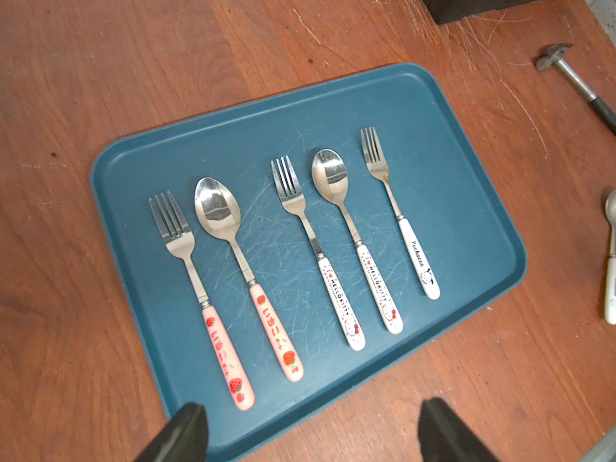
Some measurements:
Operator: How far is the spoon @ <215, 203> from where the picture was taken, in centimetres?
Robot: ~28.0 cm.
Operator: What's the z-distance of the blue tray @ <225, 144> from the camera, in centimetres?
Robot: ~31.7 cm.
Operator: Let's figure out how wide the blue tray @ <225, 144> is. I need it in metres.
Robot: ~0.274 m.
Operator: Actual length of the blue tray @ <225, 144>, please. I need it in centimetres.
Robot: ~38.6 cm.
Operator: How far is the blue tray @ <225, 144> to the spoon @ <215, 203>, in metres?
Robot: ~0.067 m.
